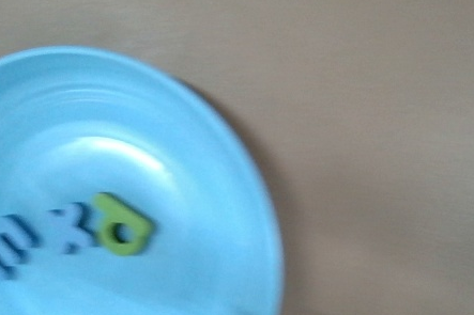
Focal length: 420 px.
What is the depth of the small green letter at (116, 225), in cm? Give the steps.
Real size: about 2.4 cm
Endpoints: (103, 245), (129, 207)
Apparent size = sqrt((129 - 103)^2 + (245 - 207)^2) = 46 px
Depth = focal length * real size / apparent size = 420 * 2.4 / 46 = 21.9 cm
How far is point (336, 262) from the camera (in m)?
0.201
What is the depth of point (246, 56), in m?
0.191
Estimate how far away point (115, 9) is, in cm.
19.9
